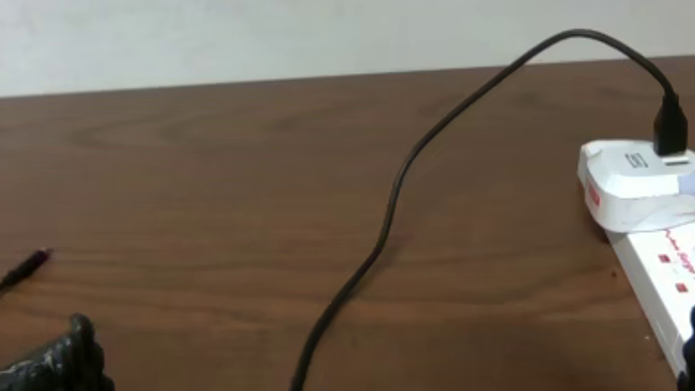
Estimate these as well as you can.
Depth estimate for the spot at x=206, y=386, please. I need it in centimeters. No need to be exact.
30

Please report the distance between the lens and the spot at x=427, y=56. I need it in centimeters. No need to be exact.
58

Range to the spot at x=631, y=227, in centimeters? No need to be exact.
32

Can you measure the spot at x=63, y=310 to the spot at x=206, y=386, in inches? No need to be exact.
5

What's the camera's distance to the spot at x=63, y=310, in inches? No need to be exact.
14

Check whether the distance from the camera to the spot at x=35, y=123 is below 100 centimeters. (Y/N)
Y

